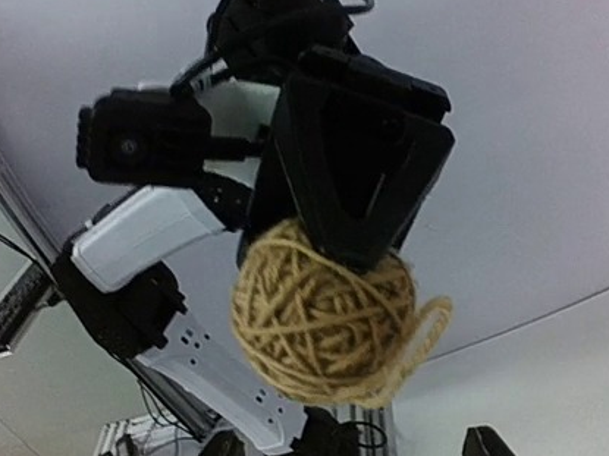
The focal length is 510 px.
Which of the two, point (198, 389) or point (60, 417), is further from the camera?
point (60, 417)

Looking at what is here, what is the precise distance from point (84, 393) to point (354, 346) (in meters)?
1.528

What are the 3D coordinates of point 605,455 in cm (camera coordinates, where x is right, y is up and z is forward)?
(34.2, -27.3, 47.6)

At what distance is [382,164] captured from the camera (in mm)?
182

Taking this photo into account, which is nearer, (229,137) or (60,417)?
(229,137)

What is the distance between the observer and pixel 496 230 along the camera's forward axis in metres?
0.622

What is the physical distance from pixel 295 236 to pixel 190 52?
0.456 meters

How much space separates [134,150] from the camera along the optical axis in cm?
19.3

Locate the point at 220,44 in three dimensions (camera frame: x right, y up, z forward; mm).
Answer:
(-46, 98, 257)

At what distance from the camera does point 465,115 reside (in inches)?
21.54

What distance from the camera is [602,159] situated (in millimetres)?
558

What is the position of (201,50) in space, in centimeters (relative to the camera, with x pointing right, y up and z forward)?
(-11.7, 19.4, 52.9)

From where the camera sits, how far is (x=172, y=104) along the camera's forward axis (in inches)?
7.53

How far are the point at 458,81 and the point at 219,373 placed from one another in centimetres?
40.7

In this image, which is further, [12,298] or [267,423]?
[12,298]

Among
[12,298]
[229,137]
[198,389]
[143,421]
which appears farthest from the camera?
[143,421]

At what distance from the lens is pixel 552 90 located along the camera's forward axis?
52.1 cm

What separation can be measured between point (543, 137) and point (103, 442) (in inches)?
38.60

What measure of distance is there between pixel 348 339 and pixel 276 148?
81 millimetres

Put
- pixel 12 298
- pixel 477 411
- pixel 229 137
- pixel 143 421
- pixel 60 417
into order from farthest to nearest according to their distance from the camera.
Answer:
pixel 60 417
pixel 143 421
pixel 12 298
pixel 477 411
pixel 229 137

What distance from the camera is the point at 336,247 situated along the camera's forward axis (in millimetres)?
131

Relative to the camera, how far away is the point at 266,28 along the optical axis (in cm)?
24.2

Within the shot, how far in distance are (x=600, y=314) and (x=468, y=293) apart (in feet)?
0.671
